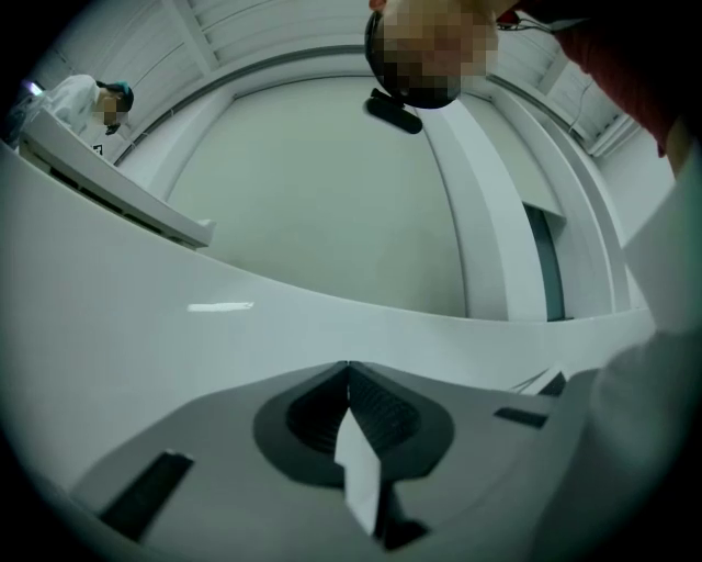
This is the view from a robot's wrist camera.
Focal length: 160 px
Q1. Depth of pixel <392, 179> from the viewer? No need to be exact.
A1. The camera is 60 centimeters from pixel <392, 179>.

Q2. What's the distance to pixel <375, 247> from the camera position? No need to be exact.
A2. Close to 54 centimeters.

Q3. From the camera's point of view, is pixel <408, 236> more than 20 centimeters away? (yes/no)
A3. yes

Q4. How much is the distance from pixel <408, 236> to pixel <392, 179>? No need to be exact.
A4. approx 26 centimeters

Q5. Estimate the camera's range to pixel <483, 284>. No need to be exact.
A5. About 43 centimeters.

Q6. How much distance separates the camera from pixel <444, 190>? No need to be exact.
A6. I'd estimate 59 centimeters.

